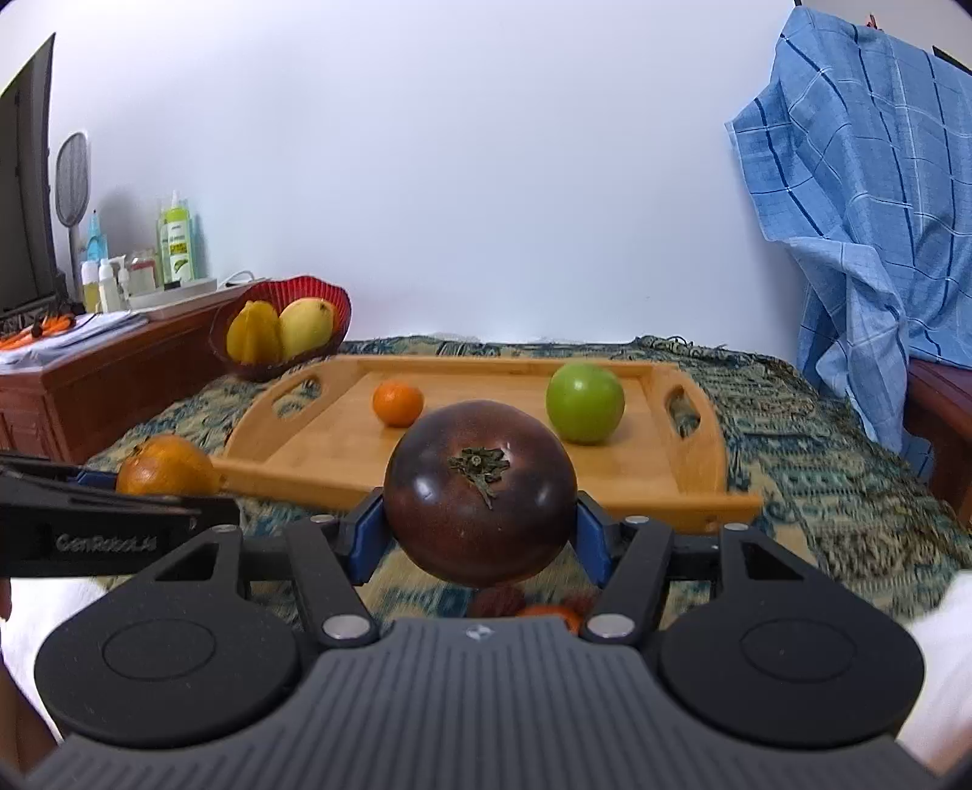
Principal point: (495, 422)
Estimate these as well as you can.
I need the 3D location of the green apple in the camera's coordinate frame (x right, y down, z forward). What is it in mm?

(73, 7, 312)

